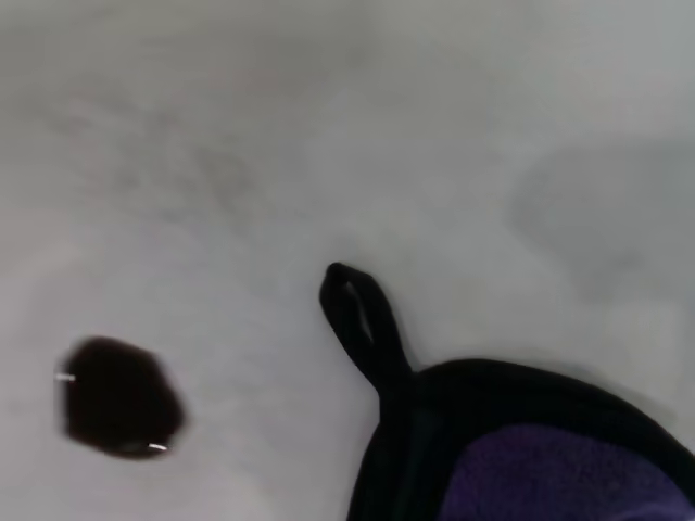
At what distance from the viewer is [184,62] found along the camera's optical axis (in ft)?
0.79

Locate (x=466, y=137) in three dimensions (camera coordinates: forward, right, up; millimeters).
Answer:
(224, 38, 42)

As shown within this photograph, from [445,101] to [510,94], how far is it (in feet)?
0.07

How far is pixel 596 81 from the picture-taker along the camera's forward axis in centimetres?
22.6

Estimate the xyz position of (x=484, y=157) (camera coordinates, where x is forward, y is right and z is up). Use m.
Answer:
(0.223, 0.044, 0.035)

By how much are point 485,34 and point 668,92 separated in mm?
65

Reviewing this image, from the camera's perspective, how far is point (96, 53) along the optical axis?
0.25m

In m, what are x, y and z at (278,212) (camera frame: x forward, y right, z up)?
(0.225, -0.026, 0.017)

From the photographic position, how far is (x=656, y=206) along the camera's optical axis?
21.9 cm

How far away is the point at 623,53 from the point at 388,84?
81 mm

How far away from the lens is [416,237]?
0.719 ft

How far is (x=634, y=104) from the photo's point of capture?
0.739ft

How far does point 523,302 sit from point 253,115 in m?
0.11

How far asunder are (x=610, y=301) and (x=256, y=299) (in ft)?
0.38

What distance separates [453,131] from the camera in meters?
0.23

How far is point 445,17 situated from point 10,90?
0.17m

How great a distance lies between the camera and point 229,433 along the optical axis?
0.22m

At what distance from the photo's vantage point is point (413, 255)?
0.22 meters
